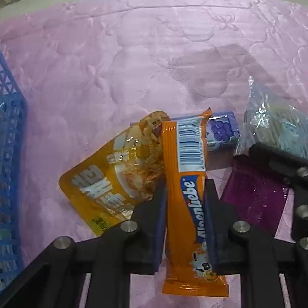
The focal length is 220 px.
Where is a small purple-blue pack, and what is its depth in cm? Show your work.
Pixel: (222, 132)
Edge pixels: (220, 112), (224, 148)
Apparent size = √((224 - 220)² + (148 - 112)²) = 36 px
Physical size ≈ 2.7 cm
Distance from the camera = focal length · physical size / apparent size = 220 · 2.7 / 36 = 16.5 cm
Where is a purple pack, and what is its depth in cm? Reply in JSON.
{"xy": [255, 198], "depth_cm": 15.1}
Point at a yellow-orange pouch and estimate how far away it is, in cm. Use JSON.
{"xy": [116, 173], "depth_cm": 13.5}
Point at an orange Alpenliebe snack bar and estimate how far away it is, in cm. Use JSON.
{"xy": [189, 198], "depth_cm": 10.3}
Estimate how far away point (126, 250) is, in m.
0.067
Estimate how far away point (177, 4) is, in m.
0.251
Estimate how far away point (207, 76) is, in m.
0.200
